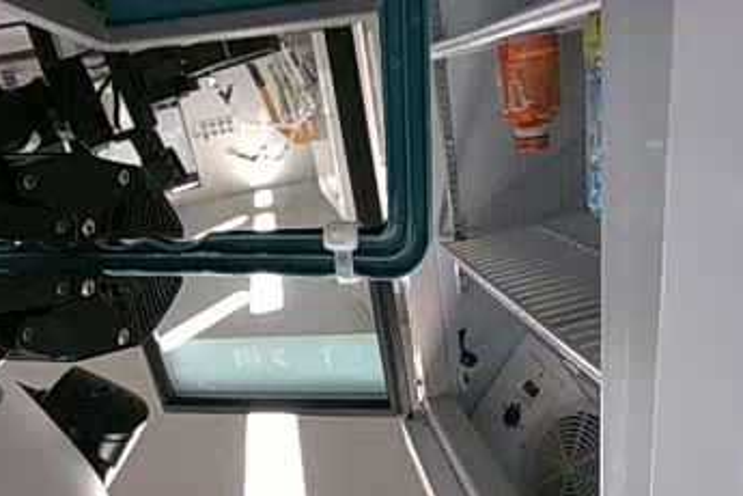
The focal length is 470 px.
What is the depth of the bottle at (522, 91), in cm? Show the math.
True span ~ 6.2 cm
Edges: (500, 91), (558, 91)
Span in pixels = 558 - 500 = 58 px
Distance from the camera = focal length * true span / span in pixels = 470 * 6.2 / 58 = 50.2 cm
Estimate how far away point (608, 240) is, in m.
0.241
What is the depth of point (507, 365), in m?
0.793
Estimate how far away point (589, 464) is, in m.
0.599
